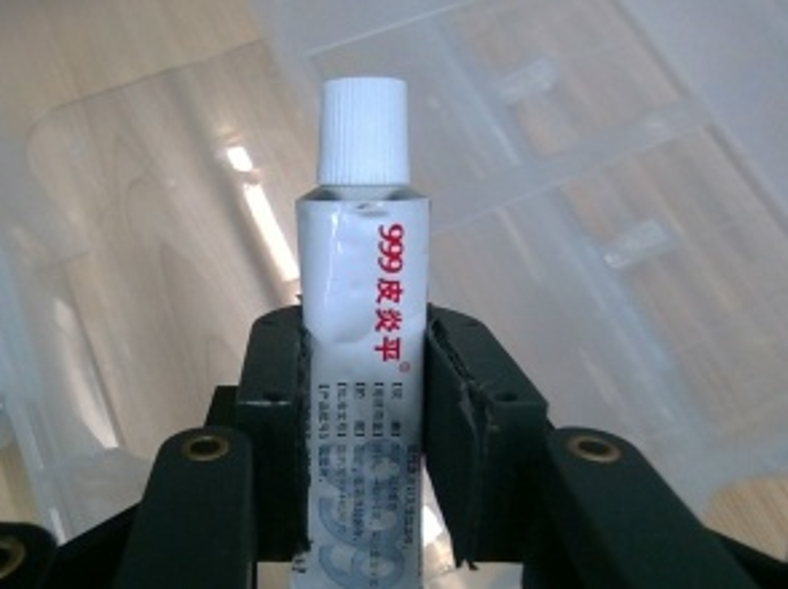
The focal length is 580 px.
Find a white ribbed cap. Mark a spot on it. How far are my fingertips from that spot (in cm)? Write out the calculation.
Where the fingertips would meet: pixel (358, 352), depth: about 11.2 cm
White ribbed cap: pixel (363, 100), depth: about 9.3 cm
Forward = object depth - fingertip depth = 9.3 - 11.2 = -1.9 cm
Right of the fingertips: about -0.1 cm
Down from the fingertips: about -4.1 cm
Distance = sqrt(forward^2 + right^2 + down^2) = sqrt((-1.9)^2 + (-0.1)^2 + (-4.1)^2) = 4.5 cm
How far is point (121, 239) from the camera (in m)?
0.304
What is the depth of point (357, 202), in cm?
8.9
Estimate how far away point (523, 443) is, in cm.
7.4
